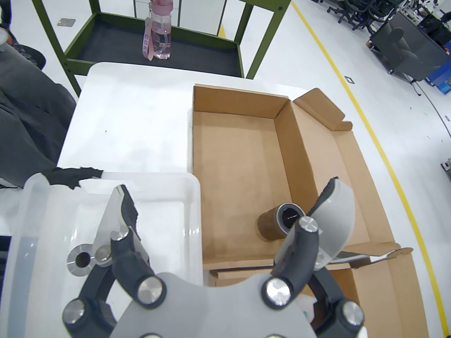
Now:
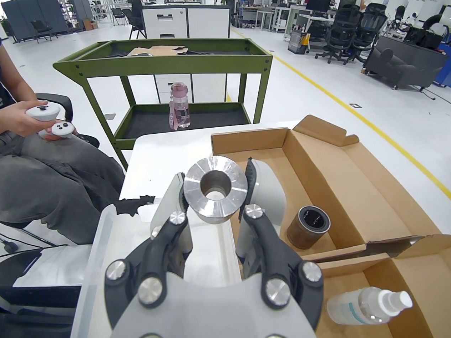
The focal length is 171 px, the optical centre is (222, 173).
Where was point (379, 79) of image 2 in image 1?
[380, 58]
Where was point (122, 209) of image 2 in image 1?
[56, 180]
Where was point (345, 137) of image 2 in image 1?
[341, 122]
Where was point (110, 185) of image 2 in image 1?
[57, 122]
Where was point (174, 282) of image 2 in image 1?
on the gripper
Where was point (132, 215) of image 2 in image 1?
[71, 187]
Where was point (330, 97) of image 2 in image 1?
[329, 63]
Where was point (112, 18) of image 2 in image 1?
out of view
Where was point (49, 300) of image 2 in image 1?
out of view
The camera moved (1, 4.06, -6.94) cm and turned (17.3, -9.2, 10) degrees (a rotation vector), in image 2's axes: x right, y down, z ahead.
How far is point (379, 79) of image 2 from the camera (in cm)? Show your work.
Match in image 1: (380, 58)
Lens distortion: too large to triangulate
Depth by eye ≈ 277.2 cm
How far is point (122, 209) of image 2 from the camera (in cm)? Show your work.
Match in image 1: (56, 180)
Lens distortion: too large to triangulate
Depth by eye ≈ 27.9 cm
